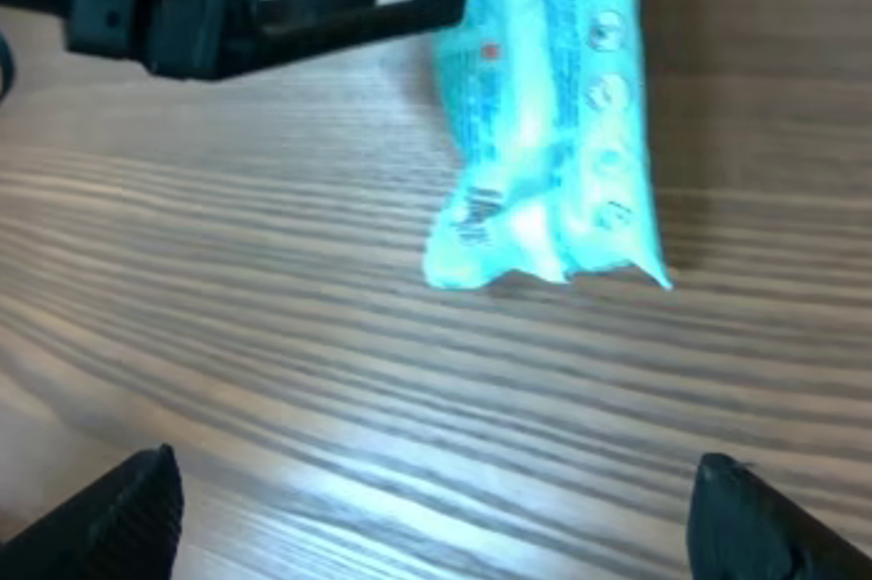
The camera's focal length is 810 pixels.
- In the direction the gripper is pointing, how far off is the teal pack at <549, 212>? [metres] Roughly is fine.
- approx. 0.15 metres
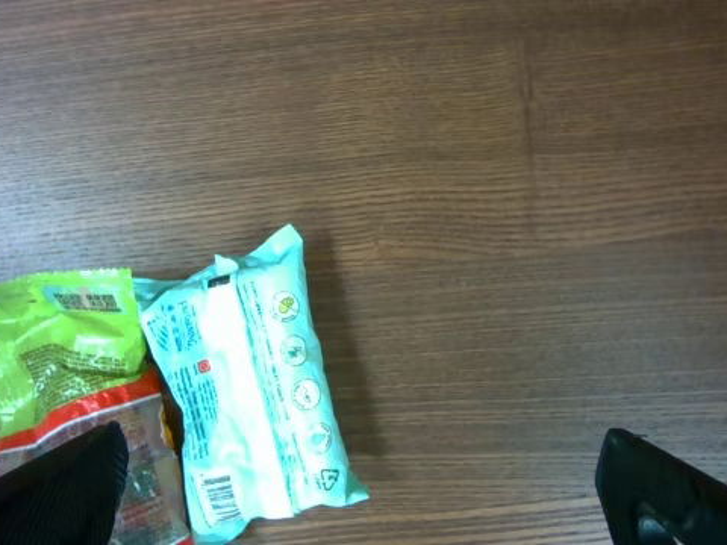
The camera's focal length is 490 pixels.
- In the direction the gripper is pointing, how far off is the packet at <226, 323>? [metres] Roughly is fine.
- approx. 0.11 metres
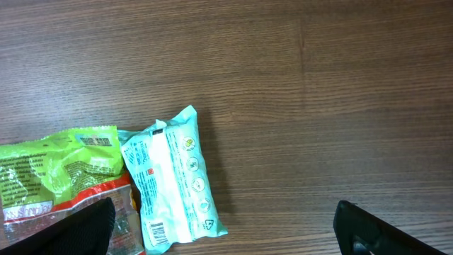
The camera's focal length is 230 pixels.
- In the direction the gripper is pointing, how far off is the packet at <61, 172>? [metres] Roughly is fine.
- approx. 0.11 metres
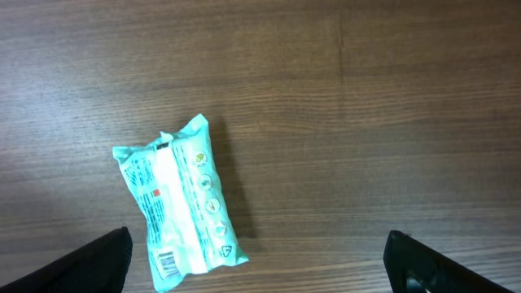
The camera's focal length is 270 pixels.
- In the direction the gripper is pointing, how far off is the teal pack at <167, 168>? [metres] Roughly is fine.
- approx. 0.11 metres
